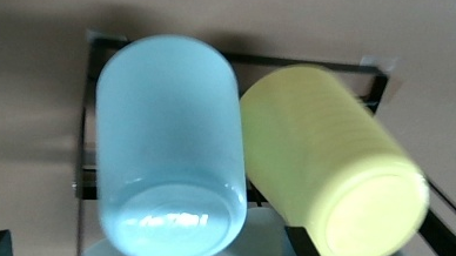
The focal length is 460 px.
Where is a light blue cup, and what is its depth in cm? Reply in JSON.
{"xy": [171, 172], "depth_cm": 17.5}
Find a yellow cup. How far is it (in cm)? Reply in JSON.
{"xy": [328, 166], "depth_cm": 19.2}
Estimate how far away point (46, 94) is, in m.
0.321
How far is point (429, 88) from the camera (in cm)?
38.3
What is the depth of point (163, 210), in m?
0.176
